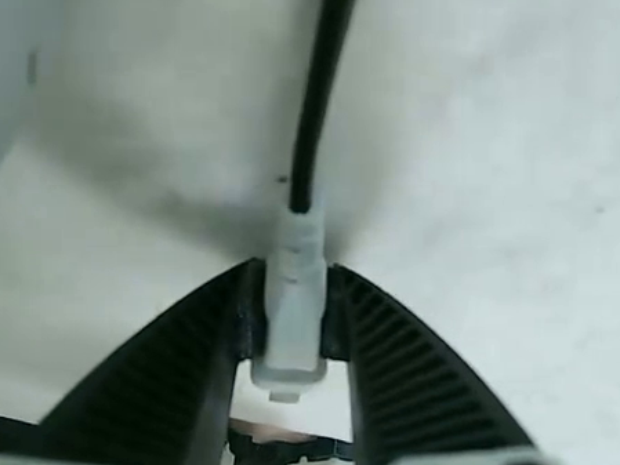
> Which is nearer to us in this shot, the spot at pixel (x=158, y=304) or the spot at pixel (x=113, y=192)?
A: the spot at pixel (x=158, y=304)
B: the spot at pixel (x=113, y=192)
B: the spot at pixel (x=113, y=192)
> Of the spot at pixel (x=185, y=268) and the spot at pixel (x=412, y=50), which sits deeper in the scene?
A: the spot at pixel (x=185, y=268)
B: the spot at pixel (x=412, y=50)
A: the spot at pixel (x=185, y=268)
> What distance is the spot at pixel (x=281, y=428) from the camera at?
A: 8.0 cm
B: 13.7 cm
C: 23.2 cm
C: 23.2 cm
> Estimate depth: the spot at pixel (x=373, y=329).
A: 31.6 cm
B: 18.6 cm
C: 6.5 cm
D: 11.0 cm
D: 11.0 cm
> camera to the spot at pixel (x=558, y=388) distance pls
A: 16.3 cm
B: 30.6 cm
A: 16.3 cm
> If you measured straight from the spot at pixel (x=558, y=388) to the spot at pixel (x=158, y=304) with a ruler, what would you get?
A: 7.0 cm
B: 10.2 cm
B: 10.2 cm
